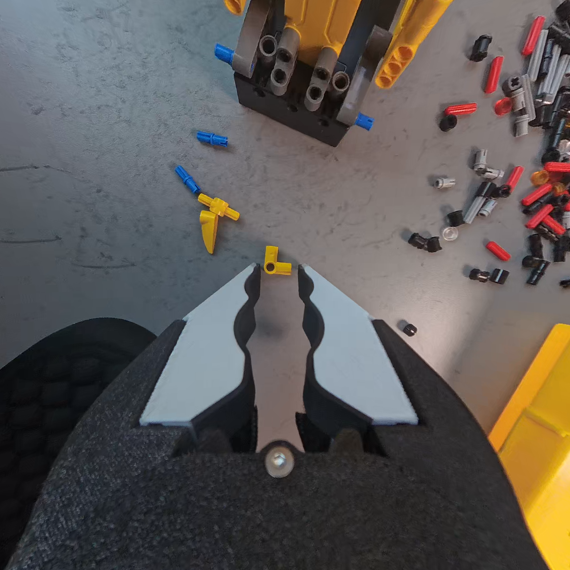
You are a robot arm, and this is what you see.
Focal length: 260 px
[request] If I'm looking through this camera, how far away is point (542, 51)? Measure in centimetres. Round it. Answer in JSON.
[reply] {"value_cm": 14}
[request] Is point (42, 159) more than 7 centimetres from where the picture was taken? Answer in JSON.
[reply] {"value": true}
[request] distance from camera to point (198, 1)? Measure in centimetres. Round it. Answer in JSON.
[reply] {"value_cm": 13}
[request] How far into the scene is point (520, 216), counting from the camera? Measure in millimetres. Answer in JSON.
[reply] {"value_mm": 162}
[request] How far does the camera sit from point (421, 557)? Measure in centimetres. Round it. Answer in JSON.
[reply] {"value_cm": 4}
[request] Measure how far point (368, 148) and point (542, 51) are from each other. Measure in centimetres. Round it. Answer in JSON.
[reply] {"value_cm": 10}
